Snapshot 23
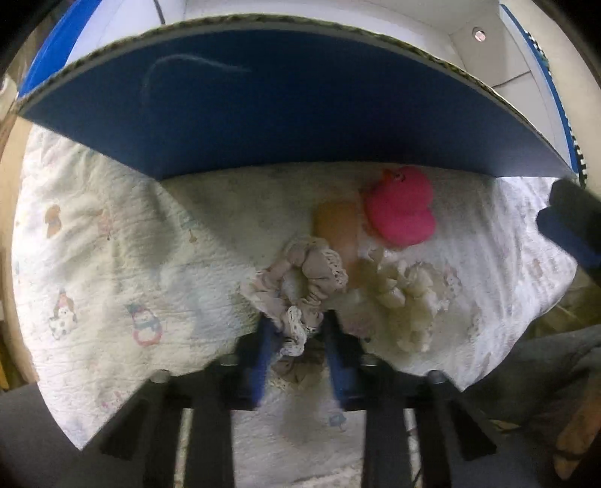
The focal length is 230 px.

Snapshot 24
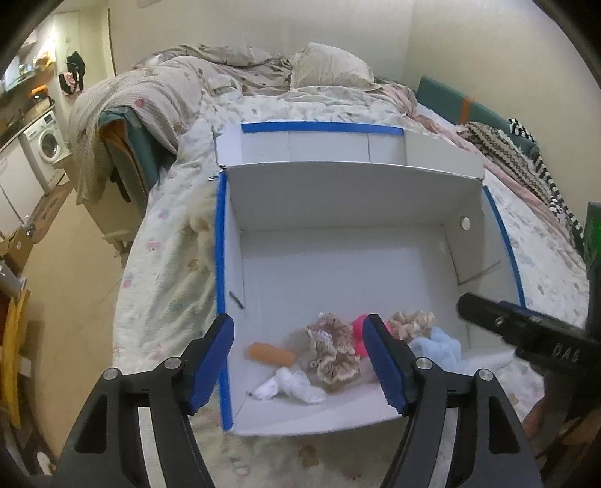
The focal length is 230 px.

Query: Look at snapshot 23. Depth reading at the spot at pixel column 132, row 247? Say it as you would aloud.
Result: Eleven centimetres.
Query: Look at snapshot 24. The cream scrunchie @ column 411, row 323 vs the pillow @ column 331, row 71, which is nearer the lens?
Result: The cream scrunchie.
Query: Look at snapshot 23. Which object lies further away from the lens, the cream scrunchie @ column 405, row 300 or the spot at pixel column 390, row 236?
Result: The spot at pixel column 390, row 236.
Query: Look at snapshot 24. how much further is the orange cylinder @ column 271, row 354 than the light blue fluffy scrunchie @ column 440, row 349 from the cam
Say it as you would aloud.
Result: Five centimetres.
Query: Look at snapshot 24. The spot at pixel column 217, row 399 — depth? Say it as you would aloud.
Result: Twenty-two centimetres.
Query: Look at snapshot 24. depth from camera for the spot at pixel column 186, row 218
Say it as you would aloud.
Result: Thirty-five centimetres.
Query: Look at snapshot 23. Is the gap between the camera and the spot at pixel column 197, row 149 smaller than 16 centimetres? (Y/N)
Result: Y.
